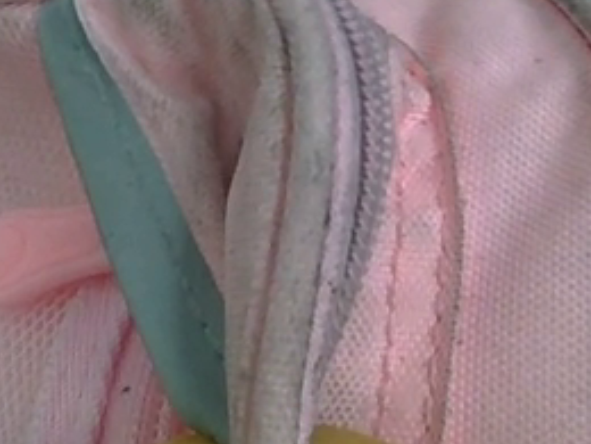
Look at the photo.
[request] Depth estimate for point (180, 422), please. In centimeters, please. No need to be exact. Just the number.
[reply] 10
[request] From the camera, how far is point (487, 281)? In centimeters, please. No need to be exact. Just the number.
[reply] 10
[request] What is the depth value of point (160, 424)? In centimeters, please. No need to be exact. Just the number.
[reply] 10
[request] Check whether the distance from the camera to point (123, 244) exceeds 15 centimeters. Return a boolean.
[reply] false
